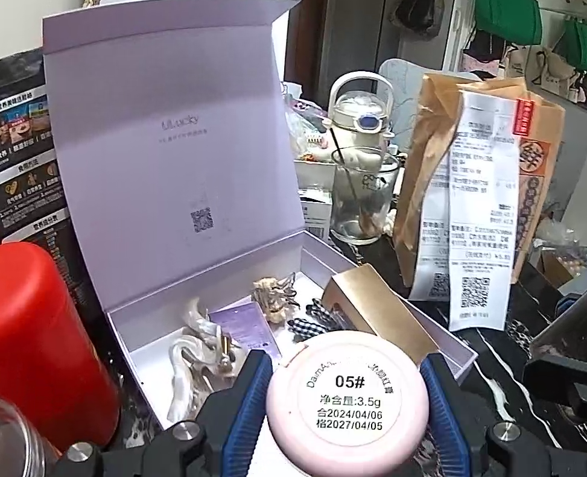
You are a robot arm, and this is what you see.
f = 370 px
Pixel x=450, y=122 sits 32.6 cm from the camera.
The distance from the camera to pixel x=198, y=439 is 7.4 cm.
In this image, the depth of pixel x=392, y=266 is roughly 44.6 cm.
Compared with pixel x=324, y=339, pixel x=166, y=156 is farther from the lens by 19.0 cm.
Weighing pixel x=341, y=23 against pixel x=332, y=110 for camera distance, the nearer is pixel x=332, y=110.
